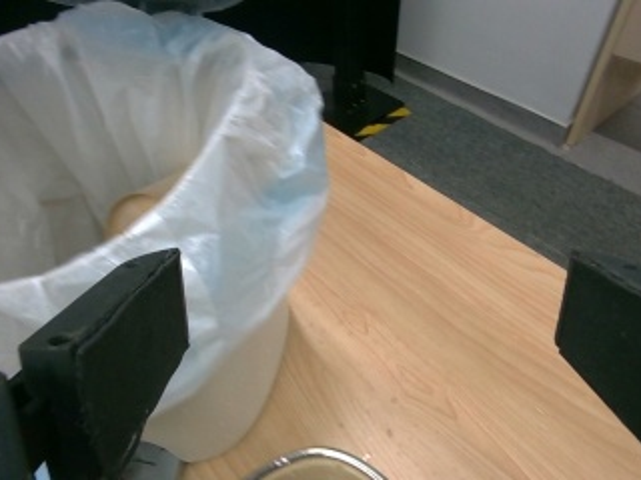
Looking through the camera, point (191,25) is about 10.0 in away.
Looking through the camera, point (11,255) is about 11.4 in away.
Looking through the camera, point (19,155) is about 11.3 in away.
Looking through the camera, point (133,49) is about 10.1 in away.
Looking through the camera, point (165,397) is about 6.4 in away.
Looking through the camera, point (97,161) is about 12.5 in away.
